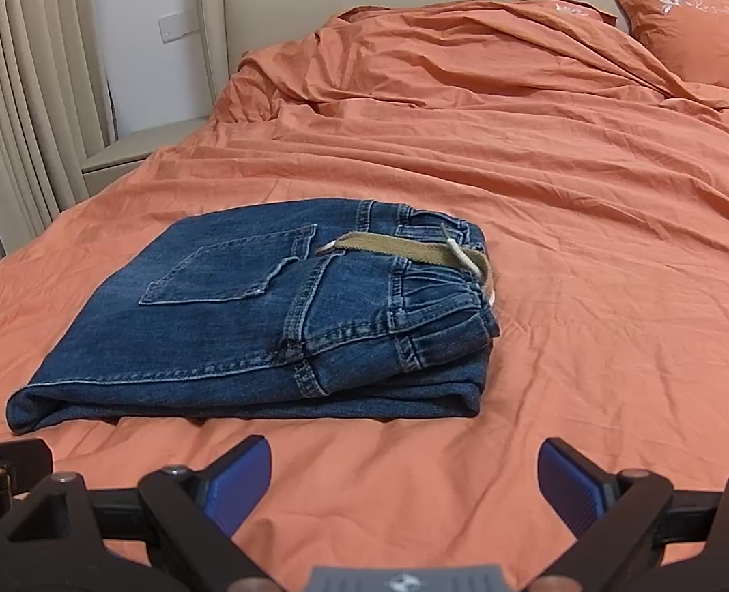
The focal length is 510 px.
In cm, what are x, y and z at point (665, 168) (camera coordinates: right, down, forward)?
(39.7, -17.8, 58.7)

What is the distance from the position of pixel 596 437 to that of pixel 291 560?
184 millimetres

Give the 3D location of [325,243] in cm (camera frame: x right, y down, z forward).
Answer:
(-3.2, -4.2, 40.8)

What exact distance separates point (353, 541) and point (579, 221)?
1.335 ft

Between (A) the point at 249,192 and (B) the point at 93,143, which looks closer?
(A) the point at 249,192

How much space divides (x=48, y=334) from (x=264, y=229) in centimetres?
25.6

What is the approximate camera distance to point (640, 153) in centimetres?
62.4

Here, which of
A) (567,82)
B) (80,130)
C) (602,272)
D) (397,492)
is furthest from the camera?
(80,130)

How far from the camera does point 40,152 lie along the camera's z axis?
119.4 cm

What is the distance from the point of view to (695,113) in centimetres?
76.2

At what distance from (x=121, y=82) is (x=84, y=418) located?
163.7 cm

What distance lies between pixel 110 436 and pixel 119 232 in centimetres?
40.2

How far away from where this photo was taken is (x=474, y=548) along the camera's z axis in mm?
218

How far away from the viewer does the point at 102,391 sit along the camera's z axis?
0.311 metres

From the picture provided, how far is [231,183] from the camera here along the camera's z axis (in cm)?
67.1

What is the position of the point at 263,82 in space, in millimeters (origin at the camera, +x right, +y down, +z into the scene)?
(-237, -489, 1087)

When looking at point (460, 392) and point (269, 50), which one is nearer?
point (460, 392)

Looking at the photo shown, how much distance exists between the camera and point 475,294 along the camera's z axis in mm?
312

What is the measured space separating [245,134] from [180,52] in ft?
2.747

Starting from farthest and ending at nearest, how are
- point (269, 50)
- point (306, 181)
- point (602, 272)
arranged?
point (269, 50), point (306, 181), point (602, 272)

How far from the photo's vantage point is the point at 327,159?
2.197 feet

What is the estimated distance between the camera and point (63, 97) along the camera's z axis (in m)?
1.254

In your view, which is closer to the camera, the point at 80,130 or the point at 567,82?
the point at 567,82
